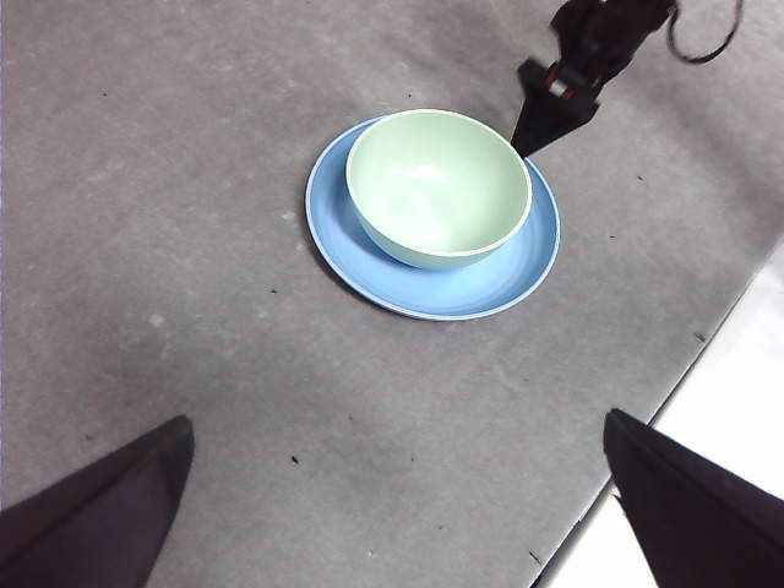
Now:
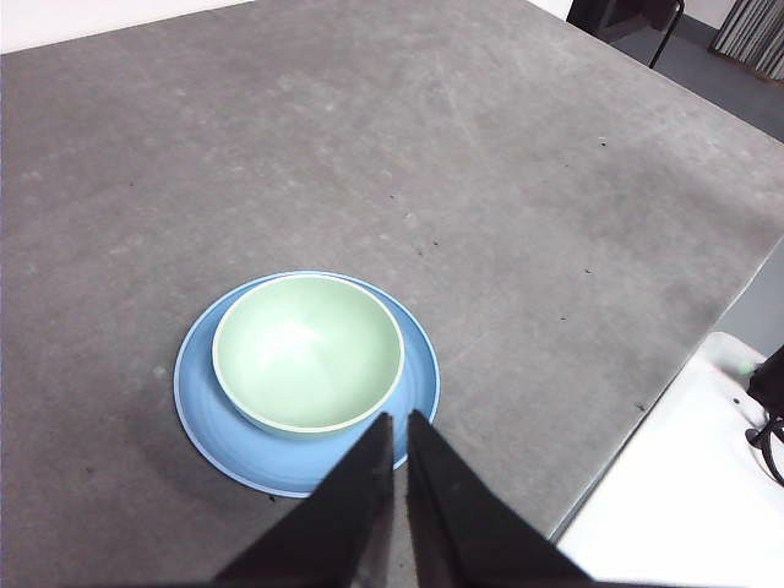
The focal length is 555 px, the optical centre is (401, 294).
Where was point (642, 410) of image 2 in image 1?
[702, 341]
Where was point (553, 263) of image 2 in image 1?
[599, 170]
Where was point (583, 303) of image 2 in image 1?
[635, 217]
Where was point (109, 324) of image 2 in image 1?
[95, 266]
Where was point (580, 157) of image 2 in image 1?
hidden
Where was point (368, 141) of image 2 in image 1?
[378, 26]
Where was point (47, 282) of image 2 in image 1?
[19, 219]
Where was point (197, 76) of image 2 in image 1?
out of view
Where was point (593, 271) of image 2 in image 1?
[646, 177]
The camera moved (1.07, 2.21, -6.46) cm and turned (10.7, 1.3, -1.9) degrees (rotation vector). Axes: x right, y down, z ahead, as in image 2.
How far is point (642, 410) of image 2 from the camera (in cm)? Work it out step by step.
Same point in image 1: (702, 341)
Lens distortion: small
With the camera's turn undone = (702, 341) rotated by (-10.7, -1.3, 1.9) degrees = (693, 457)
Disparity in x = 693 - 642 = 51 px
Pixels from centre = 693 - 401 = 292 px
Depth = (focal length · move right - pixels from centre · move ahead) / disparity = (555 · 1.07 - 292 · (-6.46)) / 51 = (593.85 - (-1886.32)) / 51 = 2480.17 / 51 = 48.6 cm
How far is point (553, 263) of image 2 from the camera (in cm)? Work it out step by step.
Same point in image 1: (599, 170)
Lens distortion: small
With the camera's turn undone = (599, 170) rotated by (-10.7, -1.3, 1.9) degrees = (583, 282)
Disparity in x = 583 - 553 = 30 px
Pixels from centre = 583 - 401 = 182 px
Depth = (focal length · move right - pixels from centre · move ahead) / disparity = (555 · 1.07 - 182 · (-6.46)) / 30 = (593.85 - (-1175.72)) / 30 = 1769.57 / 30 = 59.0 cm
